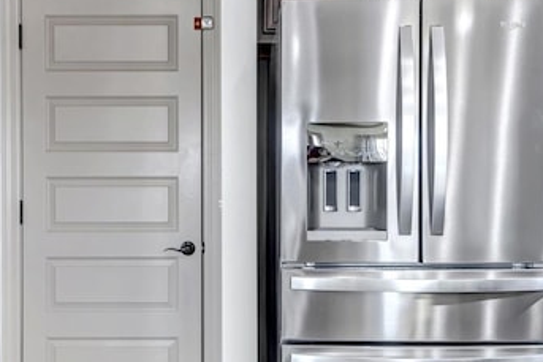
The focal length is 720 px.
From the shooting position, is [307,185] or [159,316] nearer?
[307,185]

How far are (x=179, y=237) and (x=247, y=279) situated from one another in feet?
2.88

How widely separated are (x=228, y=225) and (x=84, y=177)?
3.53ft

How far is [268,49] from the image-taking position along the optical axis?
2998mm

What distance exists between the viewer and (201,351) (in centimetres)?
326

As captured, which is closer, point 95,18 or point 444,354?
point 444,354

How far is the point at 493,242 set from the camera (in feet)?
7.86

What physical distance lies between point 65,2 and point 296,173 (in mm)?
1586

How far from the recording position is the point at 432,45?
7.74 feet

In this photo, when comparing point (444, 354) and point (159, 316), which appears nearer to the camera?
point (444, 354)

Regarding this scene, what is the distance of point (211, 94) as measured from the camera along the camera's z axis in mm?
3298

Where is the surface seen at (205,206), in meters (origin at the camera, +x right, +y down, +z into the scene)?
(-0.30, 0.12, 3.28)

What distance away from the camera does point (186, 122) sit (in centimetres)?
329

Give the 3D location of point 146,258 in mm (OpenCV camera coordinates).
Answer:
(-574, 356, 3268)

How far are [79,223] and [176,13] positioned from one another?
1.06m

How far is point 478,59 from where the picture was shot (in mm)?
2397

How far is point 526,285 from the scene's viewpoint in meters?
2.38

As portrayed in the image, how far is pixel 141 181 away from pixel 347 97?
50.1 inches

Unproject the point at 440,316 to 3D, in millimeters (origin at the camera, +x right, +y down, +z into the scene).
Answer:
(547, 443, 2375)

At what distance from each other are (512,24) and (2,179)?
220 cm

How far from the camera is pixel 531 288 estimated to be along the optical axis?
2.39 m
